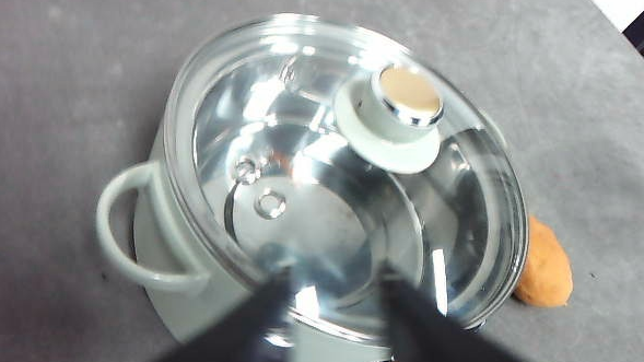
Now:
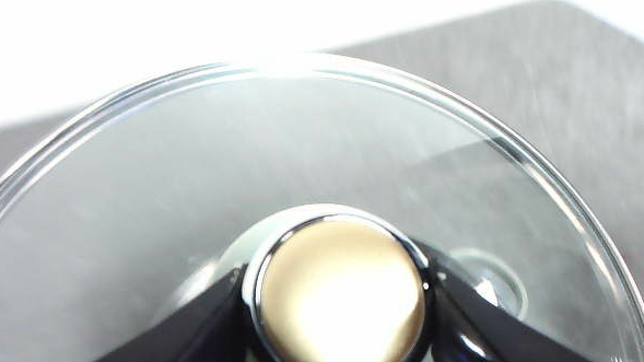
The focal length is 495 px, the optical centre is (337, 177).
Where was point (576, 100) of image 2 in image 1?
[545, 45]
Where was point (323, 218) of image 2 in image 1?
moved
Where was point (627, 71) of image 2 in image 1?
[588, 38]
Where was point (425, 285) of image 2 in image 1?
on the gripper
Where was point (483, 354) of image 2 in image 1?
on the gripper
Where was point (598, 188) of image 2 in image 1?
[545, 120]
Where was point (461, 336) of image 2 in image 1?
on the gripper
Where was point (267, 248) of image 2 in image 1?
moved
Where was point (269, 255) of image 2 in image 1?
moved
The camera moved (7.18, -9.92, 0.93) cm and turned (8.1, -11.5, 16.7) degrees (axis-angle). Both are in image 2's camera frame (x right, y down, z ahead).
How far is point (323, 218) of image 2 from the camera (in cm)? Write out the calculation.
Same point in image 1: it moved, so can't triangulate
Estimated depth ~ 11.5 cm
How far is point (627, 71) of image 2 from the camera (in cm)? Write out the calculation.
Same point in image 1: (588, 38)
Lens distortion: small
With the camera's turn undone = (588, 38) rotated by (-8.1, 11.5, -16.7) degrees = (666, 12)
Shift in y = 12 - 71 = -59 px
Pixels from centre = 12 - 177 = -165 px
Depth = (focal length * move down - pixels from centre * move ahead) / shift = (495 * (-9.92) - (-165) * 0.93) / (-59) = (-4910.4 - (-153.45)) / (-59) = -4756.95 / (-59) = 80.6 cm
